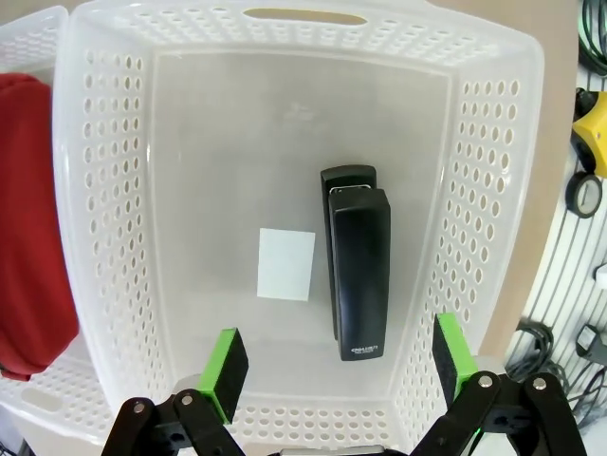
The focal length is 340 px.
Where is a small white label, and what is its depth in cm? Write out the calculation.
Pixel: (285, 251)
Edge pixels: (258, 262), (311, 267)
Span in pixels = √((311 − 258)² + (267 − 262)²) = 53 px
True span ≈ 3.5 cm
Distance = focal length × true span ÷ span in pixels = 340 × 3.5 ÷ 53 = 22.5 cm
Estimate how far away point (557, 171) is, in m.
0.203
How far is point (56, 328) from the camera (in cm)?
20.7
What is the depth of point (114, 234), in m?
0.176
